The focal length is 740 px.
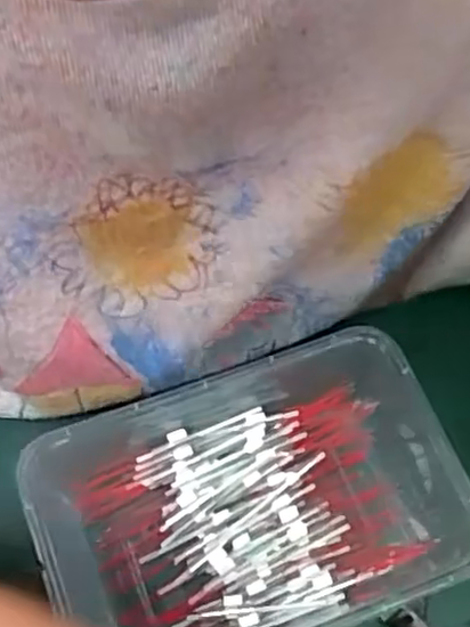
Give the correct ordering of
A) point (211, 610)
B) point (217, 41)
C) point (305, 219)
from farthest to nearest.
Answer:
point (211, 610)
point (305, 219)
point (217, 41)

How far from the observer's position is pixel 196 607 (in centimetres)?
31.0

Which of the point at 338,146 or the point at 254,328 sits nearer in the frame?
the point at 338,146

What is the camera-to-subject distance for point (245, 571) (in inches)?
12.37

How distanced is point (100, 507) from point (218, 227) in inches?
5.52

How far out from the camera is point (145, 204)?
0.867 feet

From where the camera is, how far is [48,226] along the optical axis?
0.26 m

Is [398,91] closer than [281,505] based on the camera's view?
Yes

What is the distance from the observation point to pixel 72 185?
24.5 centimetres

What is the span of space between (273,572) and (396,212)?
0.16 meters

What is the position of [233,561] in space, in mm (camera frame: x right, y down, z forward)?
(-1, 109, 317)

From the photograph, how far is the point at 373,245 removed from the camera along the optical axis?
0.997ft

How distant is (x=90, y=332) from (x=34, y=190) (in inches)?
2.83

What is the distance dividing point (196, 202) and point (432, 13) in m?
0.10

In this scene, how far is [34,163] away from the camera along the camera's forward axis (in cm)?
23.4

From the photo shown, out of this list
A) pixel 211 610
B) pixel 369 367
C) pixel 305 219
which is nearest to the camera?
pixel 305 219

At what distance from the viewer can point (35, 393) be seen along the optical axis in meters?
0.32

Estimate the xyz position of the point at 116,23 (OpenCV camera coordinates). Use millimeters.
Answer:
(-32, -79, 211)

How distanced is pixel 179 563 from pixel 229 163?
0.17m

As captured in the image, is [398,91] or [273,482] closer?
[398,91]

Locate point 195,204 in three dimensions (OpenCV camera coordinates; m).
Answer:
(-0.014, -0.039, 0.271)

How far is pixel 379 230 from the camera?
0.30 metres

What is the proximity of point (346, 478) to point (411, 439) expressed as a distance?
35mm
